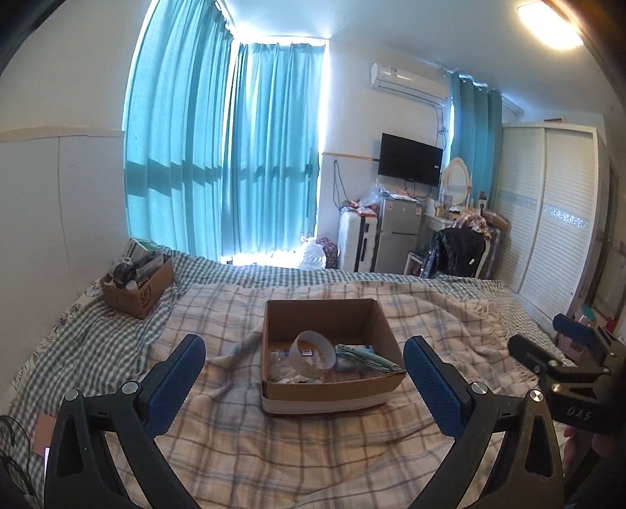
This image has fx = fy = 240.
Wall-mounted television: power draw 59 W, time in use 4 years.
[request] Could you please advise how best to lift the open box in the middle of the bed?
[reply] Support both sides, keeping it level.
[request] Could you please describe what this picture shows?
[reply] A bedroom with open cardboard boxes on a bed covered in checked fabric, dark gripper arms in the foreground, and curtains, a television and a wardrobe in the background.
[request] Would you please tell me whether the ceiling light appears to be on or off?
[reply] It appears to be on.
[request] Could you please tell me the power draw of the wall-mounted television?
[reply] The television's power draw is 59 W.
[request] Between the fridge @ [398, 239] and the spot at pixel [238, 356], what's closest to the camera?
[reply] the spot at pixel [238, 356]
